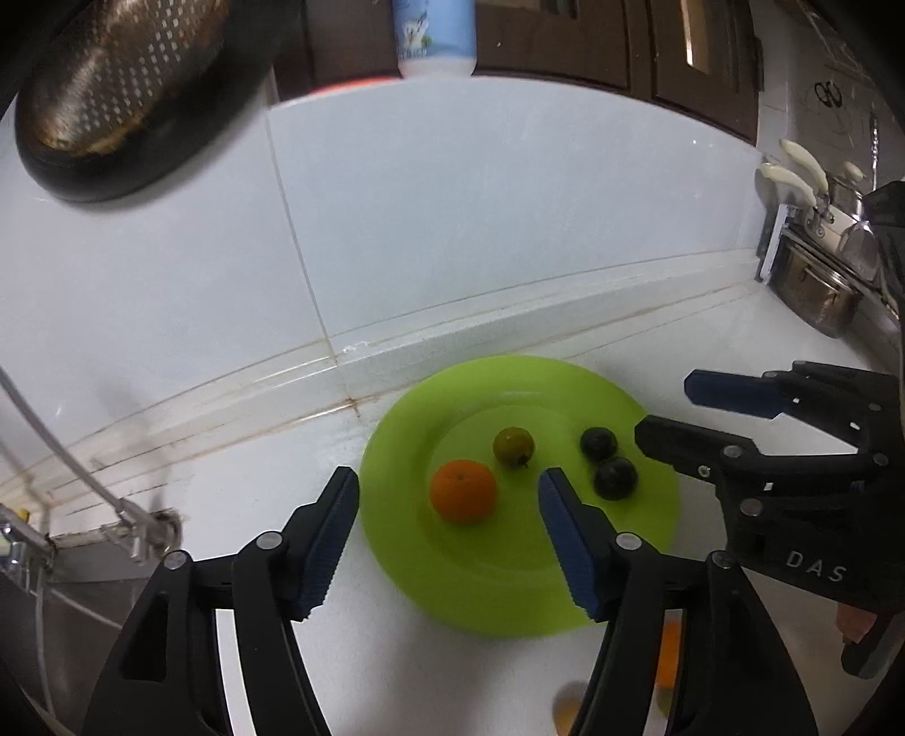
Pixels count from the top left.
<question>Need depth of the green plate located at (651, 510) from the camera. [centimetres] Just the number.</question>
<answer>18.7</answer>
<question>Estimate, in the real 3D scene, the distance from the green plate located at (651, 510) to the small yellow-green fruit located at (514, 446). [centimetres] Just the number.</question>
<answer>10.4</answer>
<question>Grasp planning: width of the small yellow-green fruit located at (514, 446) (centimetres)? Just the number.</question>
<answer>2.8</answer>
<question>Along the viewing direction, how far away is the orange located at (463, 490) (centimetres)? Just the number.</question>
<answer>19.2</answer>
